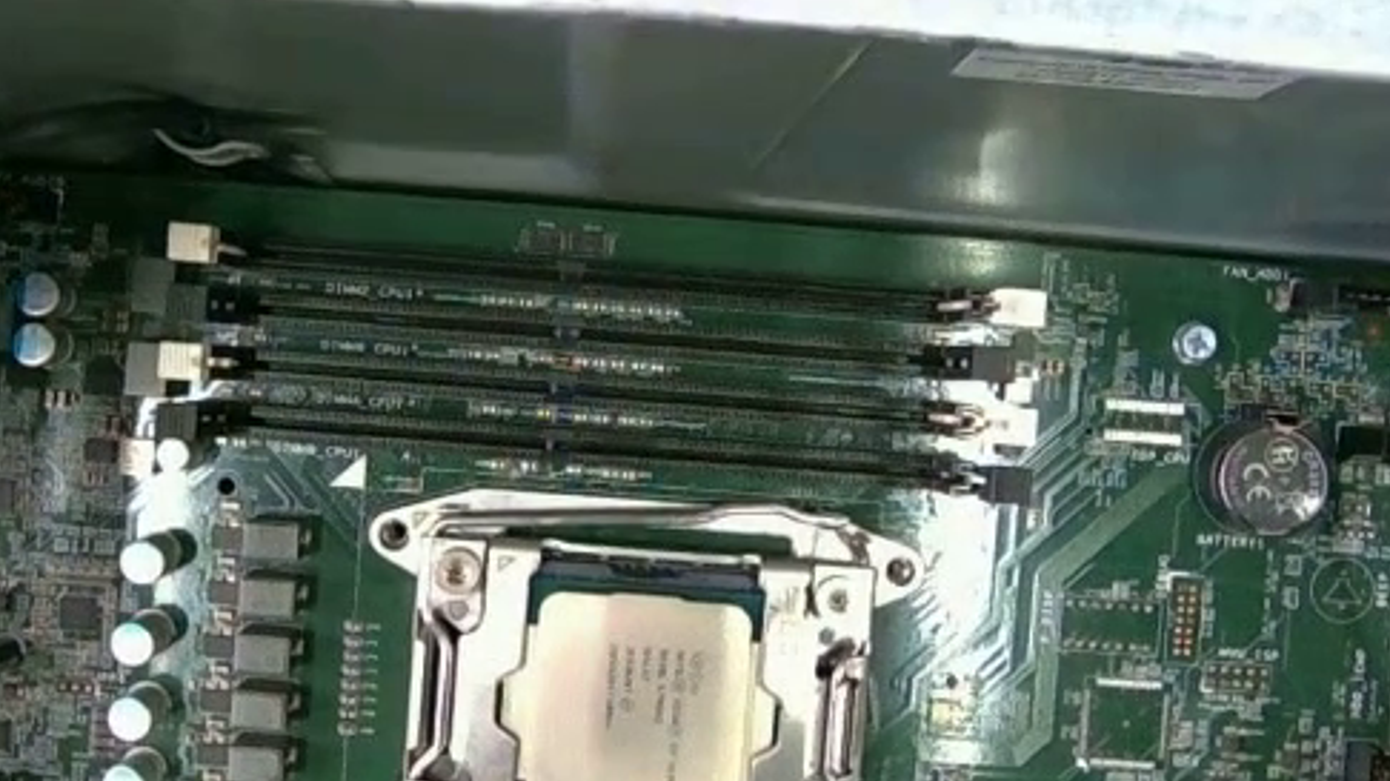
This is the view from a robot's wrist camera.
What's the length of the vector from the coin battery located at column 1268, row 476 to the silvery cpu cover located at column 839, row 679 in centimeters? Round it.
Answer: 9 centimeters
Any idea how wide the coin battery located at column 1268, row 476 is in centimeters? Round it.
Answer: 2 centimeters
